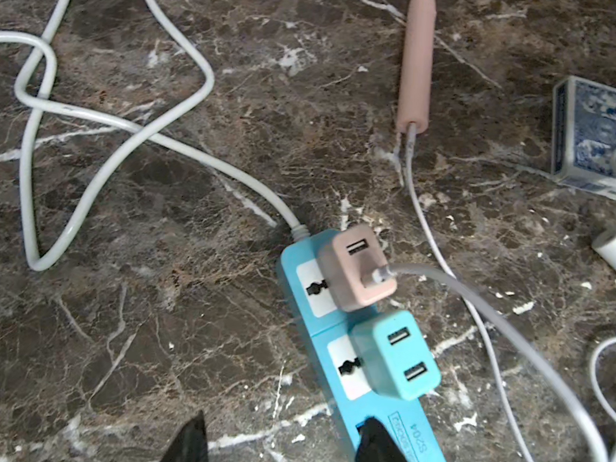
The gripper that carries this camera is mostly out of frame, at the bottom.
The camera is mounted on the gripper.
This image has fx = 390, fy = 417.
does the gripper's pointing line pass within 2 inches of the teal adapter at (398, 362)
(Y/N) N.
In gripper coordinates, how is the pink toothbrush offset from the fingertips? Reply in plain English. Approximately 4.5 inches to the right, 0.9 inches up and 10.2 inches forward.
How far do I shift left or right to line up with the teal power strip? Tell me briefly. Approximately 1.3 inches to the right.
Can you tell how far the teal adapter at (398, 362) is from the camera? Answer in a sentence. That's 7.9 inches.
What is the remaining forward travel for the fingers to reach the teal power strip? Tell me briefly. Around 5.1 inches to go.
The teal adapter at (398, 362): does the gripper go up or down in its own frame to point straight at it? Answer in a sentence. In the gripper's own frame, the vertical direction toward the teal adapter at (398, 362) is down.
